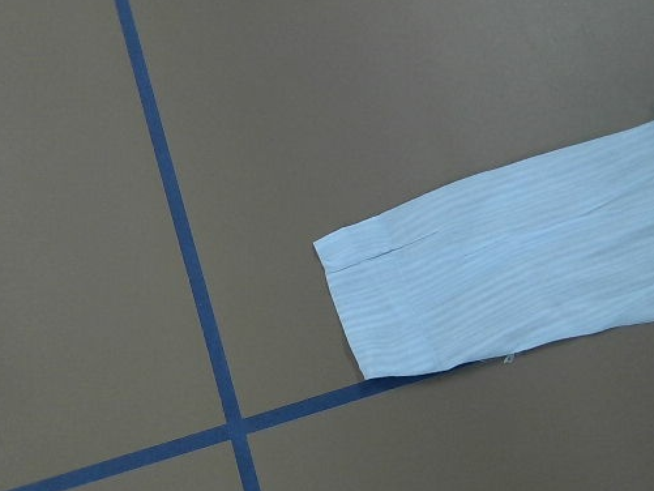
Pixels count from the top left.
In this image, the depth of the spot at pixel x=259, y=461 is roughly 37.8cm.
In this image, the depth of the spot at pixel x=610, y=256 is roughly 41.3cm.
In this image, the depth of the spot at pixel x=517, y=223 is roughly 41.8cm.
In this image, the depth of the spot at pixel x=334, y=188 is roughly 42.4cm.
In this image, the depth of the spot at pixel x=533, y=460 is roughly 38.1cm.
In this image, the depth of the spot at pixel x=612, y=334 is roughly 40.2cm.
